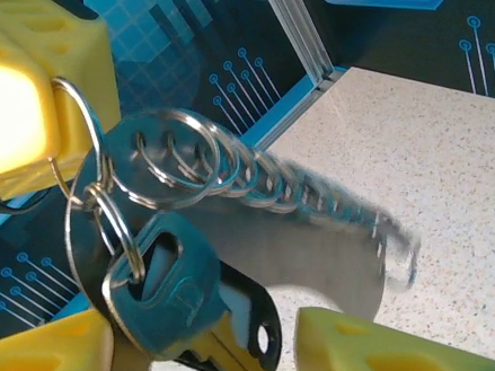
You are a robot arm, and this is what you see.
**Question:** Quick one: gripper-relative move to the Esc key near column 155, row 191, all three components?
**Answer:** Can't see any Esc key

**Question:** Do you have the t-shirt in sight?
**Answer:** Nope

